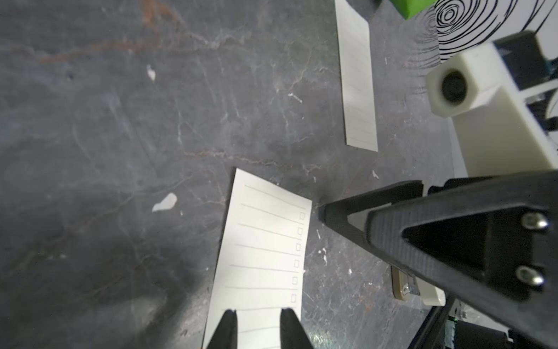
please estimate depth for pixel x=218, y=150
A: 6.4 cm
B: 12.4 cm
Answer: B
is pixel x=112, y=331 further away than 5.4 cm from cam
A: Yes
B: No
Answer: A
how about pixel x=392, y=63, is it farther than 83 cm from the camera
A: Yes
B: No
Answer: B
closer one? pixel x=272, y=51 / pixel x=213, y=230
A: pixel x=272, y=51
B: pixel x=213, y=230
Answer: B
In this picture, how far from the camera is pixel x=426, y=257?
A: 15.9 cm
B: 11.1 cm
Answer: B
